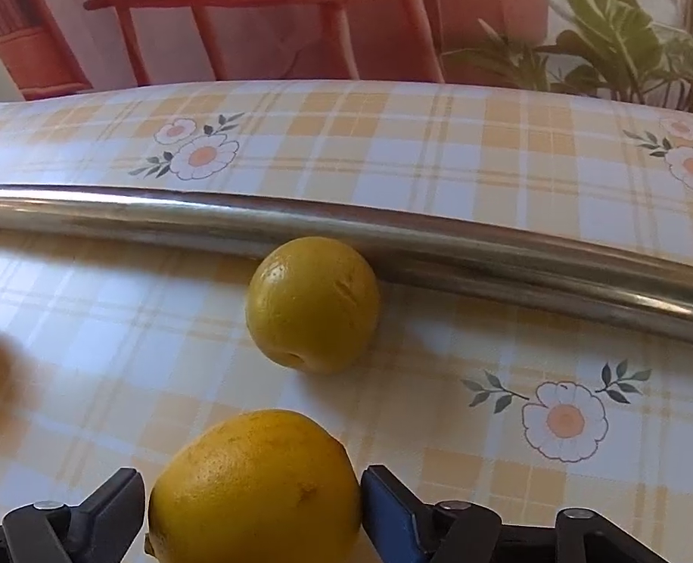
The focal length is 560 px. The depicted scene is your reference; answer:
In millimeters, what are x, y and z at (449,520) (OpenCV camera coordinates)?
(20, 42, 94)

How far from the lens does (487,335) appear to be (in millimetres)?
208

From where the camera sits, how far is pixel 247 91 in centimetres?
35.1

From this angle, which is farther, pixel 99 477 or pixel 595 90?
pixel 595 90

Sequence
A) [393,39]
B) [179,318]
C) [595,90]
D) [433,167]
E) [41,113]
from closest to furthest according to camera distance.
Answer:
1. [179,318]
2. [433,167]
3. [41,113]
4. [595,90]
5. [393,39]

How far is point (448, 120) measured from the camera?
296mm

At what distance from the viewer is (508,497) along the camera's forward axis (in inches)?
6.68

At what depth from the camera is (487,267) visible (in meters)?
0.201

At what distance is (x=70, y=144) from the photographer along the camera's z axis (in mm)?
349

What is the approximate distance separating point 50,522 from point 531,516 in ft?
0.468

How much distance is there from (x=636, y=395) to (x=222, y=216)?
17.8 centimetres

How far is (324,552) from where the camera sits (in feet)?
0.439

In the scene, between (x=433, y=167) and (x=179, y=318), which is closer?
(x=179, y=318)

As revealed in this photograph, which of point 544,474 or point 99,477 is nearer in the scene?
point 544,474

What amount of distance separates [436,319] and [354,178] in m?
0.093

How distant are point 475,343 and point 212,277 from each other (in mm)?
117

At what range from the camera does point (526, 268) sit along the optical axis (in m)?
0.197

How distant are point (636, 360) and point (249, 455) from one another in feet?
0.479

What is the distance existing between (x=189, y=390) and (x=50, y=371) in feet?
0.241

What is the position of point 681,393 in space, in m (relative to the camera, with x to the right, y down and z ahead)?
(0.126, 0.036, 0.180)

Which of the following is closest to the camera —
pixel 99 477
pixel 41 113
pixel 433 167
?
pixel 99 477

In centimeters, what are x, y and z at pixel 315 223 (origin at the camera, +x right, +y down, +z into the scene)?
(-1.2, -2.2, 21.9)

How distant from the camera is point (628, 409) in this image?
181mm
